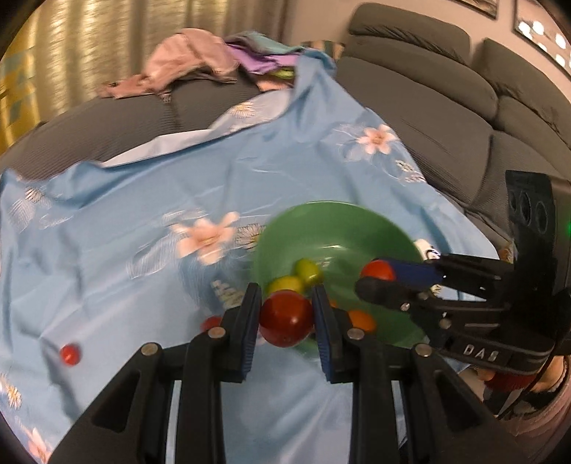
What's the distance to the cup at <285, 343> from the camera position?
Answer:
no cup visible
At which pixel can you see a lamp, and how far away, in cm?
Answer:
no lamp visible
Do you see a tomato anywhere? True or false?
Answer:
true
depth from camera for pixel <387, 68>
Answer:
around 65.6cm
